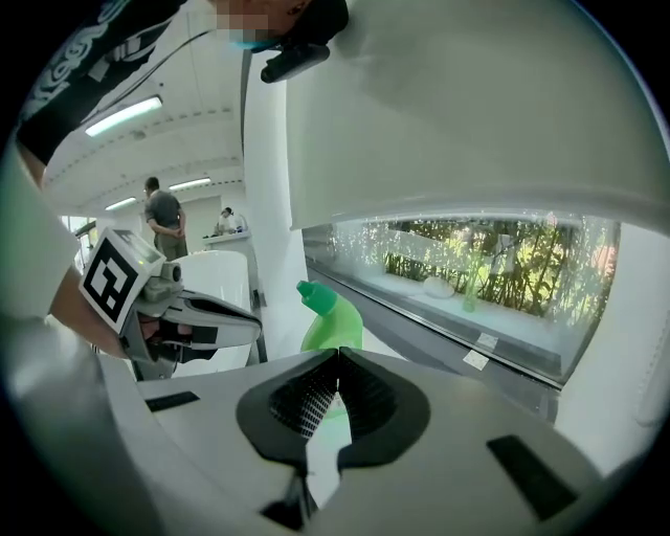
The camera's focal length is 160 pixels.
Distance from camera to the spot at pixel (347, 281): does it exceed 10 inches? -> yes
Which is farther out, the spot at pixel (317, 385) or the spot at pixel (213, 383)? Tell me briefly. -> Looks like the spot at pixel (317, 385).
What's the camera's distance to the spot at pixel (253, 233) (inches)? Tell me briefly. -> Its depth is about 23 inches.
What's the depth to the spot at pixel (295, 218) (inches)? Tell me briefly. -> Maybe 23 inches.
Please report the distance between the lens and the spot at pixel (281, 204). Measure in inches. Tell me briefly. -> 24 inches or so.
Need depth of the spot at pixel (237, 169) from the camera. Measure in inches. Tell me briefly. -> The spot at pixel (237, 169) sits about 146 inches away.
